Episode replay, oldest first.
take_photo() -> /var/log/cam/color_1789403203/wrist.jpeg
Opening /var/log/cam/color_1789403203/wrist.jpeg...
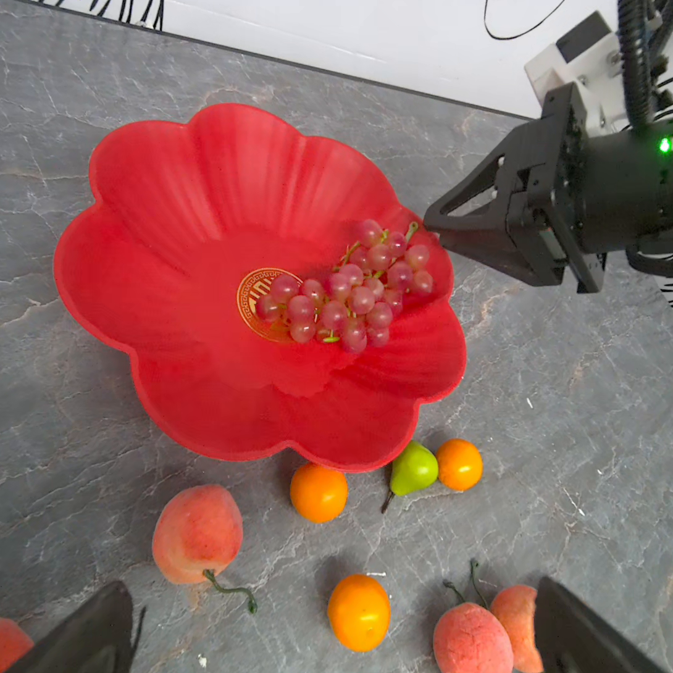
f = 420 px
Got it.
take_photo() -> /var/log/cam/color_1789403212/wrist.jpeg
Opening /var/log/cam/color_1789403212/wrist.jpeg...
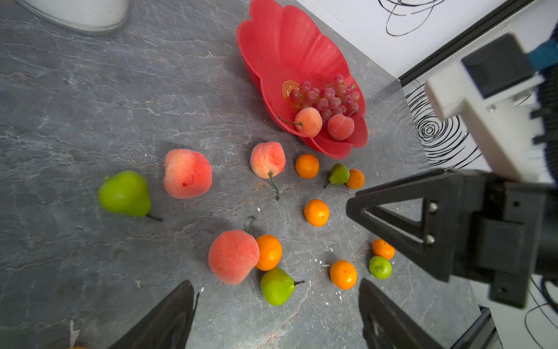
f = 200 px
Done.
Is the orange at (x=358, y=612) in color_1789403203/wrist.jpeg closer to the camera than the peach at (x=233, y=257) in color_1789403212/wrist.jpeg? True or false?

False

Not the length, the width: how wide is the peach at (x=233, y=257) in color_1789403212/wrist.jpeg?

About 3.9 cm

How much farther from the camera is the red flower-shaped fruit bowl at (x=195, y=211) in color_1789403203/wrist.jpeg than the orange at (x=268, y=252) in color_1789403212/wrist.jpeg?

10.1 cm

